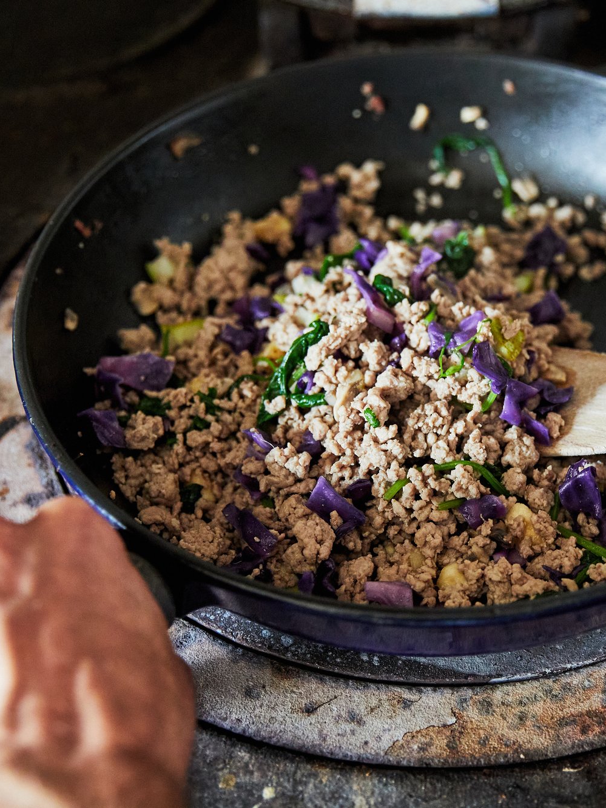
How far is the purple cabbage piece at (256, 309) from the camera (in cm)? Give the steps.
Opposite edges: (239, 321), (276, 301)
Physical size ≈ 1.8 cm
Apparent size = sqrt((276 - 239)^2 + (321 - 301)^2) = 42 px
Focal length ≈ 1130 px
Distance from the camera = focal length * physical size / apparent size = 1130 * 1.8 / 42 = 48.4 cm
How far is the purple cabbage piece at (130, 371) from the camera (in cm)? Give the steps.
Opposite edges: (101, 357), (169, 379)
Physical size ≈ 2.9 cm
Apparent size = sqrt((169 - 101)^2 + (379 - 357)^2) = 71 px
Distance from the camera = focal length * physical size / apparent size = 1130 * 2.9 / 71 = 46.2 cm
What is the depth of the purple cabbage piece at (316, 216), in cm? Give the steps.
Opposite edges: (316, 189), (316, 245)
Physical size ≈ 2.6 cm
Apparent size = 245 - 189 = 56 px
Distance from the camera = focal length * physical size / apparent size = 1130 * 2.6 / 56 = 52.5 cm
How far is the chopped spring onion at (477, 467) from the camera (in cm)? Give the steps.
Opposite edges: (434, 464), (508, 491)
Physical size ≈ 2.9 cm
Apparent size = sqrt((508 - 434)^2 + (491 - 464)^2) = 79 px
Distance from the camera = focal length * physical size / apparent size = 1130 * 2.9 / 79 = 41.5 cm
